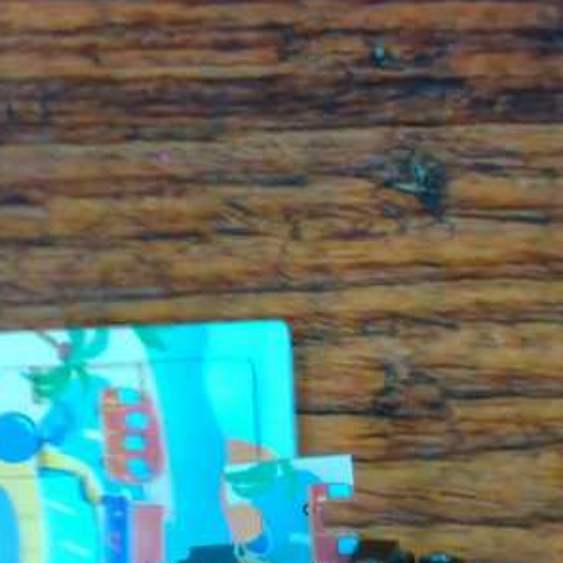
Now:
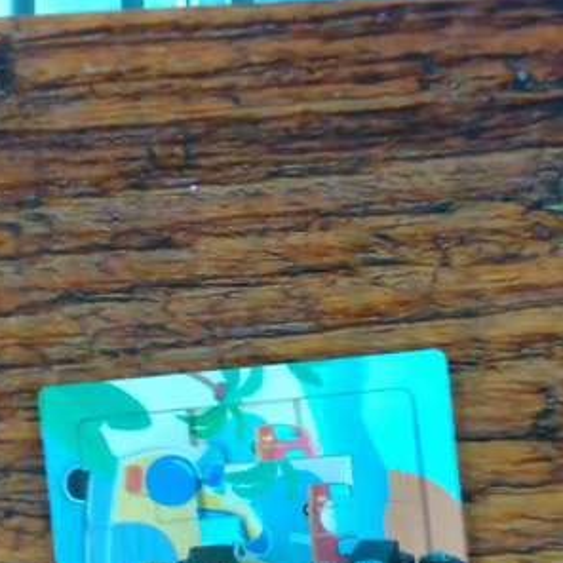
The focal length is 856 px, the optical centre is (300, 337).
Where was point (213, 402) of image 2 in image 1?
[58, 361]
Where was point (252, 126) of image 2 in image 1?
[110, 87]
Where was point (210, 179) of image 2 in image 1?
[66, 138]
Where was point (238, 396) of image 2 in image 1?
[83, 357]
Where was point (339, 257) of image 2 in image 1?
[191, 224]
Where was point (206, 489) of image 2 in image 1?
[48, 448]
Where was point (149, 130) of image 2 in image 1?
[8, 85]
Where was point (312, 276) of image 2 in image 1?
[163, 242]
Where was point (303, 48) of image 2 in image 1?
[164, 11]
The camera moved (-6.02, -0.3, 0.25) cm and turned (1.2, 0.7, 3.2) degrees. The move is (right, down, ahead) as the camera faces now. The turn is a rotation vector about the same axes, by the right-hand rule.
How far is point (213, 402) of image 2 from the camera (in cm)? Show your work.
Same point in image 1: (58, 361)
Lens distortion: small
With the camera's turn undone = (58, 361) rotated by (-1.2, -0.7, -3.2) degrees = (49, 393)
Parallax in x = 49 - 213 = -164 px
Pixels from centre = 49 - 300 = -251 px
Depth = (focal length × move right - pixels from centre × move ahead) / parallax = (856 × (-6.02) - (-251) × 0.25) / (-164) = (-5153.12 - (-62.75)) / (-164) = -5090.37 / (-164) = 31.0 cm
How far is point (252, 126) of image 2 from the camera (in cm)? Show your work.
Same point in image 1: (110, 87)
Lens distortion: small
With the camera's turn undone = (110, 87) rotated by (-1.2, -0.7, -3.2) degrees = (87, 117)
Parallax in x = 87 - 252 = -165 px
Pixels from centre = 87 - 300 = -213 px
Depth = (focal length × move right - pixels from centre × move ahead) / parallax = (856 × (-6.02) - (-213) × 0.25) / (-165) = (-5153.12 - (-53.25)) / (-165) = -5099.87 / (-165) = 30.9 cm
